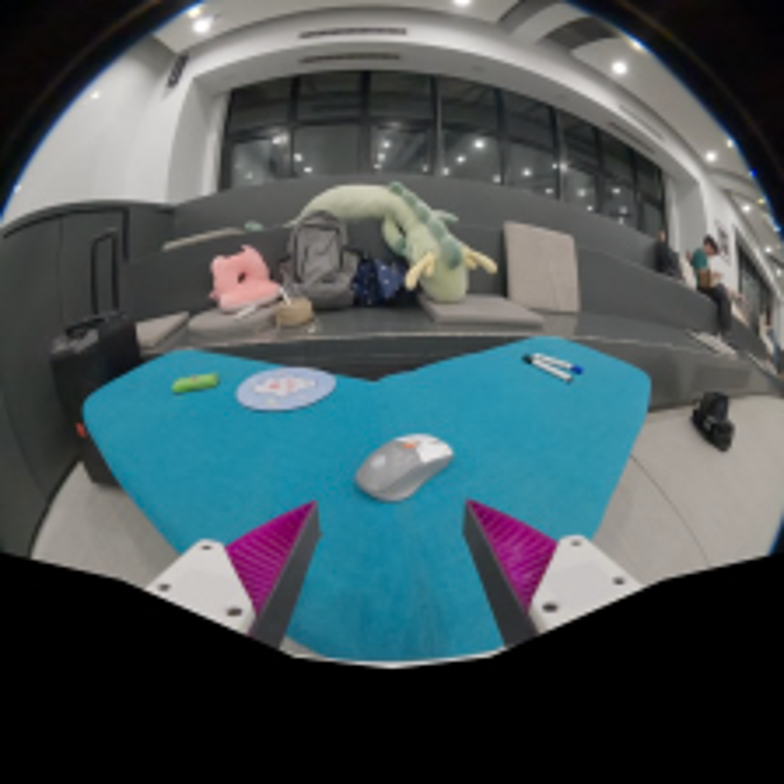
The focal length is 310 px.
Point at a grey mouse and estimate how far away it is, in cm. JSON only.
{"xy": [397, 470], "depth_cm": 32.7}
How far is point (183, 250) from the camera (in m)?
1.165
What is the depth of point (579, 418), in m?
0.479
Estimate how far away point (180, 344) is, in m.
0.894
